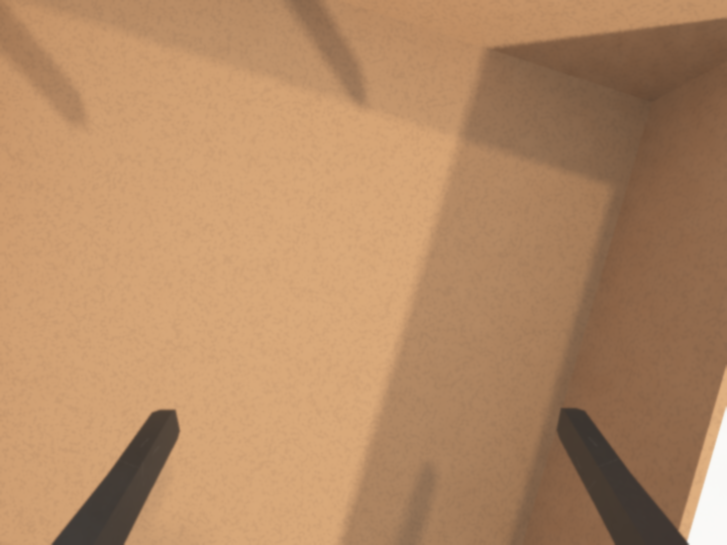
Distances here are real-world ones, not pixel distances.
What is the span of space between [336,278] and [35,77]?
120mm

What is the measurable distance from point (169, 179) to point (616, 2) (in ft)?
0.465

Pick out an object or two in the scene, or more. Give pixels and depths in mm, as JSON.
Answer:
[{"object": "bin", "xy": [360, 262], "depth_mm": 158}]

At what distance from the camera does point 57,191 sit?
6.03 inches

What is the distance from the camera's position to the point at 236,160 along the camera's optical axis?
0.511 ft

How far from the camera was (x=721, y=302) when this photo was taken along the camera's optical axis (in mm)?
108

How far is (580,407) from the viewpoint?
151 mm

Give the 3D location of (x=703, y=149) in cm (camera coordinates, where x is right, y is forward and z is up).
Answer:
(9.6, 13.0, 3.5)

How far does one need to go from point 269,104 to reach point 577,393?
5.62 inches

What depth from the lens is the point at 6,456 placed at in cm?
15.3

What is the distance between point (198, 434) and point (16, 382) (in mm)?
62

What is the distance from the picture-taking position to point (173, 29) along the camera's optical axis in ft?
0.508

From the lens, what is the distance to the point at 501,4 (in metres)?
0.135

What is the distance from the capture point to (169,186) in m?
0.155

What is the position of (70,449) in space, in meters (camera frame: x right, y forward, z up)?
(-0.098, 0.154, -0.059)
